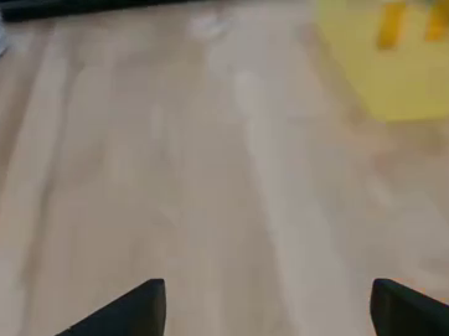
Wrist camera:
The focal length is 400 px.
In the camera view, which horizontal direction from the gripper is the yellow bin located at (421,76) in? Right
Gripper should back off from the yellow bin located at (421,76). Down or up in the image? Down
